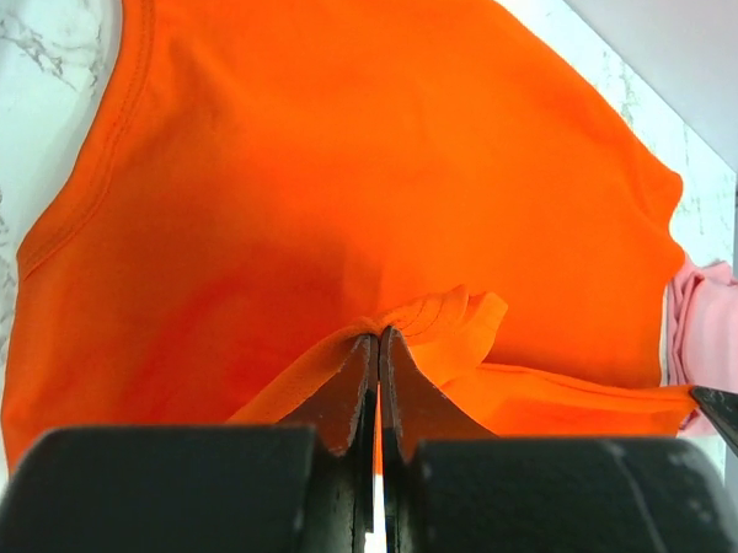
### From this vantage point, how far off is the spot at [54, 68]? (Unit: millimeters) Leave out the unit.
208

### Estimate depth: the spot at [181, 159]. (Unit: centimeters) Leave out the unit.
23.1

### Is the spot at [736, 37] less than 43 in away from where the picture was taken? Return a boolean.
true

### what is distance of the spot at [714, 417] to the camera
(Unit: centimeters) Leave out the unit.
44.7

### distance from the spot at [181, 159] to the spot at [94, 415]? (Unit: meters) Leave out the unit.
0.121

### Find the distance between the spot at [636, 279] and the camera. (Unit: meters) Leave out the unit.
0.505

